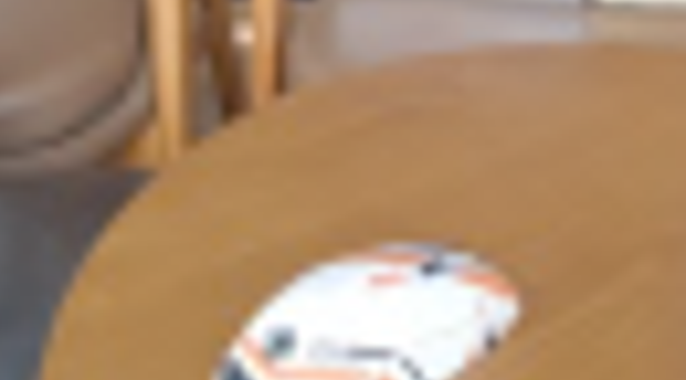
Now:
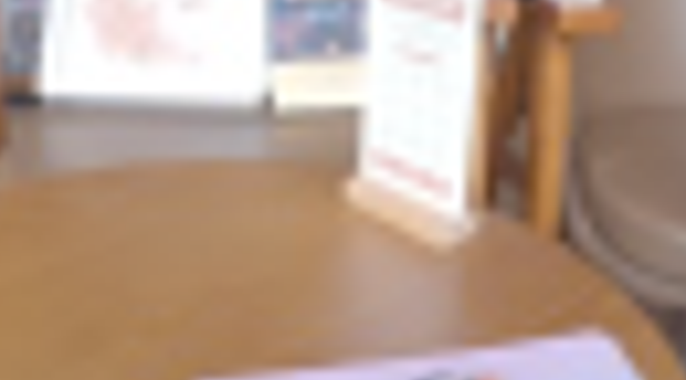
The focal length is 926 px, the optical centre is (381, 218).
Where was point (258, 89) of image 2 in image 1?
out of view
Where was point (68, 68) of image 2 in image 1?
out of view
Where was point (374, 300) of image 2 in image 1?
out of view
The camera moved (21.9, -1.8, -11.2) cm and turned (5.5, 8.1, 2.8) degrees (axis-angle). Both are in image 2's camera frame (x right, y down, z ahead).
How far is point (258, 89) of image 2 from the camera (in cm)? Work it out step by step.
Match in image 1: out of view, so can't triangulate
Depth by eye ≈ 114.7 cm
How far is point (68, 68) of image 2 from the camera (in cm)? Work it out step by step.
Match in image 1: out of view, so can't triangulate
Depth by eye ≈ 112.2 cm
